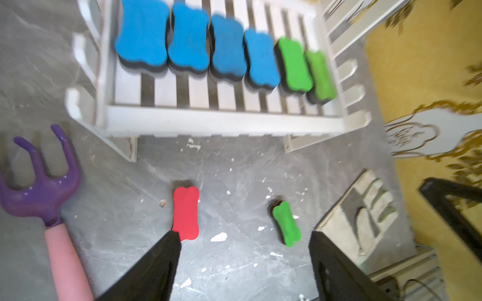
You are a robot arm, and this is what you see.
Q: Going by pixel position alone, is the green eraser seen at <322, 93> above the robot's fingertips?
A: Yep
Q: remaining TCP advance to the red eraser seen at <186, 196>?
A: About 13.1 cm
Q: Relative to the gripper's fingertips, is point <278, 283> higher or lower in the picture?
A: Lower
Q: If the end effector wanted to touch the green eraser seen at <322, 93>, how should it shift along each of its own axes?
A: 10.5 cm right, 4.6 cm up and 16.3 cm forward
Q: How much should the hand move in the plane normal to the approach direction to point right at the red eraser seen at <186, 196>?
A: 8.3 cm left and 8.9 cm down
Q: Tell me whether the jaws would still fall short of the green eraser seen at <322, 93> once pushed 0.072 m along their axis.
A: Yep
